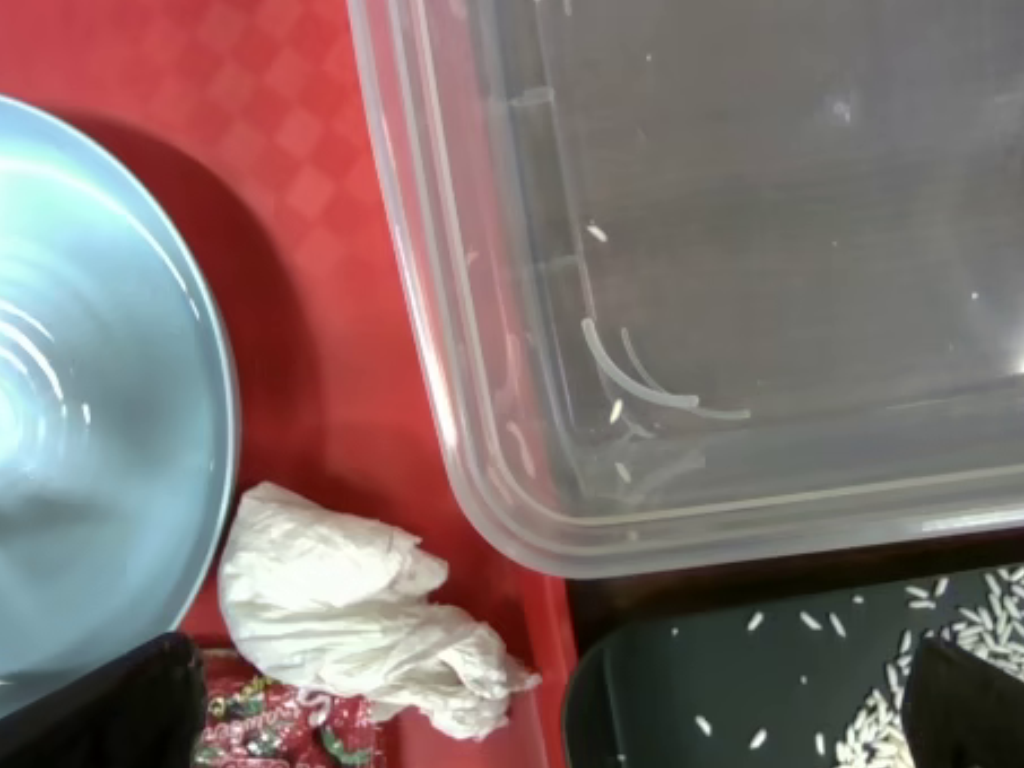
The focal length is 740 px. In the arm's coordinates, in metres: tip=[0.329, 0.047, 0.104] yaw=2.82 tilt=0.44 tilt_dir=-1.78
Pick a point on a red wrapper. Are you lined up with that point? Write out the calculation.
Red wrapper: at (279, 739)
Spot straight below the gripper: (575, 532)
Offset right in the picture ≈ -0.084 m
Offset up in the picture ≈ -0.061 m
Picture right, in the arm's axes = (cos(yaw), sin(yaw)) = (cos(2.82), sin(2.82)) = (-0.949, 0.316)
Picture up, in the arm's axes = (-sin(yaw), cos(yaw)) = (-0.316, -0.949)
Move = offset right * picture right + offset up * picture up = -0.084 * (-0.949, 0.316) + (-0.061) * (-0.316, -0.949) = (0.099, 0.031) m
Goal = tip + move = (0.329, 0.047) + (0.099, 0.031) = (0.428, 0.078) m
Length of the move = sqrt(0.099^2 + 0.031^2) = 0.104 m
Lined up (within 0.02 m)? 0.104 >= 0.02, so no
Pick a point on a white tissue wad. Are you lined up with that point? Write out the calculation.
White tissue wad: at (360, 608)
Spot straight below the gripper: (575, 532)
Offset right in the picture ≈ -0.054 m
Offset up in the picture ≈ -0.017 m
Picture right, in the arm's axes = (cos(yaw), sin(yaw)) = (cos(2.82), sin(2.82)) = (-0.949, 0.316)
Picture up, in the arm's axes = (-sin(yaw), cos(yaw)) = (-0.316, -0.949)
Move = offset right * picture right + offset up * picture up = -0.054 * (-0.949, 0.316) + (-0.017) * (-0.316, -0.949) = (0.057, -0.001) m
Goal = tip + move = (0.329, 0.047) + (0.057, -0.001) = (0.386, 0.046) m
Length of the move = sqrt(0.057^2 + (-0.001)^2) = 0.057 m
Lined up (within 0.02 m)? 0.057 >= 0.02, so no
